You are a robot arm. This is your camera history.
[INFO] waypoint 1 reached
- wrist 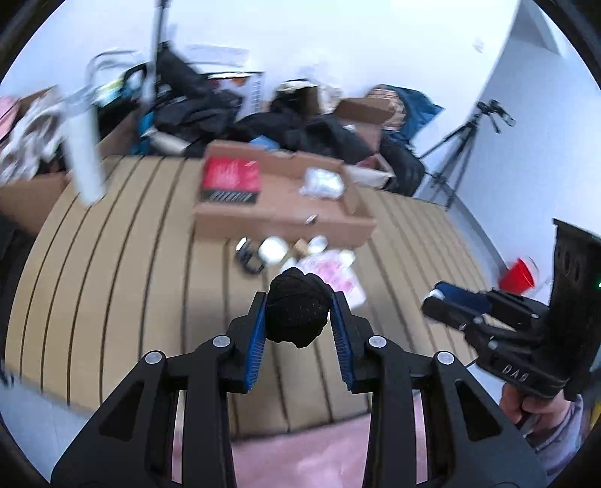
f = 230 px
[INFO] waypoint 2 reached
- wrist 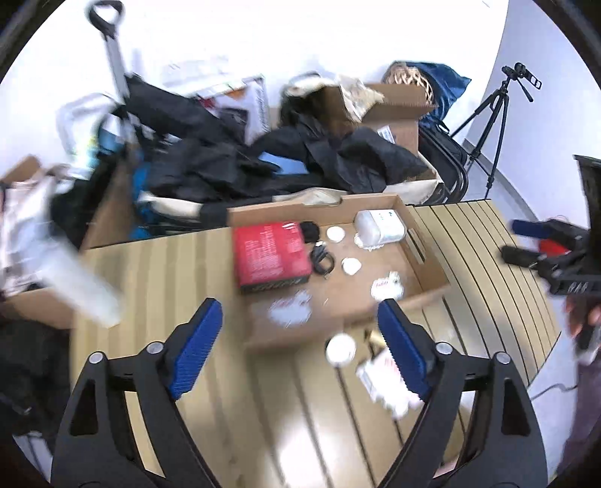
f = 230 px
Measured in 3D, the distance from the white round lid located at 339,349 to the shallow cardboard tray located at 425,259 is 8.1 in.
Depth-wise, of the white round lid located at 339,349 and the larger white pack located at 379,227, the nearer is the white round lid.
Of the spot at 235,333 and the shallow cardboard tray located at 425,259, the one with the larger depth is the shallow cardboard tray located at 425,259.
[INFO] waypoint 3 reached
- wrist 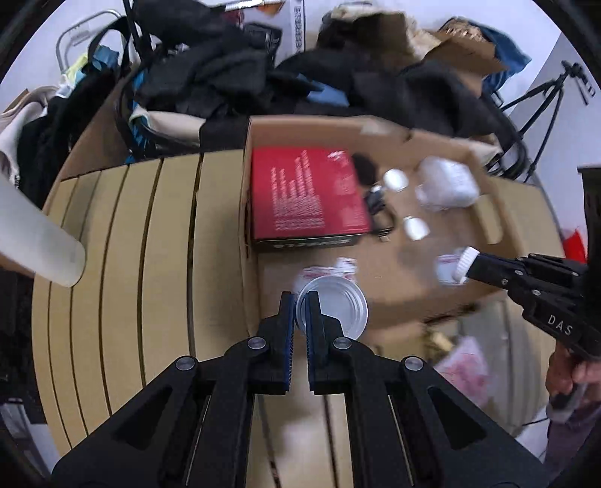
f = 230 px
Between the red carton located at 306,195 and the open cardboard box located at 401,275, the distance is 5.1 in.
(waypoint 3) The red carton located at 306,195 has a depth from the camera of 8.2 in.
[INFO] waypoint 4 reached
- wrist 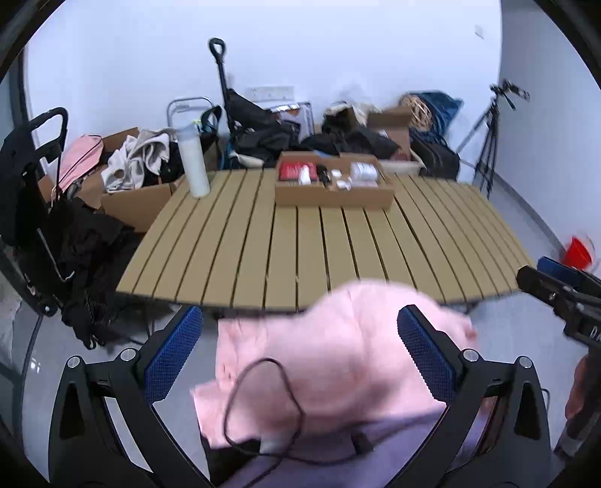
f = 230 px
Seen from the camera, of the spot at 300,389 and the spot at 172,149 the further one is the spot at 172,149.
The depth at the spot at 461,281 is 16.1 in.
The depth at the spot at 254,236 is 20.1 in.
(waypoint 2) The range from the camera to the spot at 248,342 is 9.3 in.
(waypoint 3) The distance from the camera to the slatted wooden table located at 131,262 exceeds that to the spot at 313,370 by 5.1 in.
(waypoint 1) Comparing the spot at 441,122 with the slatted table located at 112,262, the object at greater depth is the spot at 441,122.
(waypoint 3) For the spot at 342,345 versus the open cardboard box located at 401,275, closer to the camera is the spot at 342,345.
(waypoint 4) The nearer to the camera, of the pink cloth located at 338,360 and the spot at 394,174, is the pink cloth located at 338,360.
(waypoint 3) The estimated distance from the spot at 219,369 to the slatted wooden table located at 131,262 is 8.1 in.
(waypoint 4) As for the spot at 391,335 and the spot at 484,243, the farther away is the spot at 484,243.
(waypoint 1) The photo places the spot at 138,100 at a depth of 23.0 in.
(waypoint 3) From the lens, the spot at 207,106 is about 11.8 in away.
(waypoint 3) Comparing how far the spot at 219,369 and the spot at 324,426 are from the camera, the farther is the spot at 324,426.
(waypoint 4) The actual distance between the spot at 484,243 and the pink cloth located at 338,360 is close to 22.4 in.
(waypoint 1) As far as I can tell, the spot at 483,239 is 72.5 in from the camera.
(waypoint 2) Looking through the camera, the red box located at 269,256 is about 13.4 in away.
